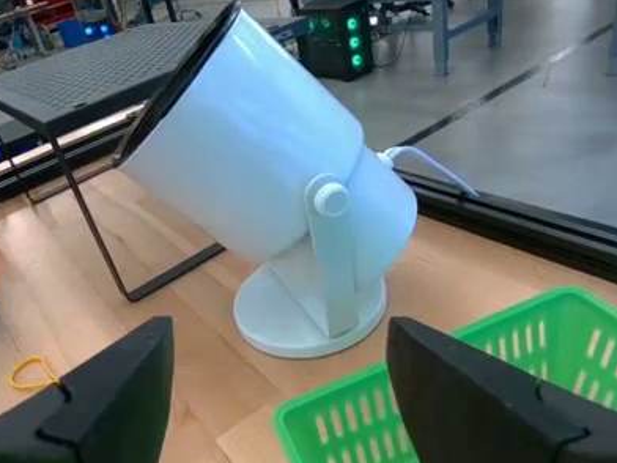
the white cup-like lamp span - 19.6 centimetres
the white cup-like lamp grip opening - 9.7 centimetres
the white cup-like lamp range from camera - 23.5 centimetres
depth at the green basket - 23.5 centimetres
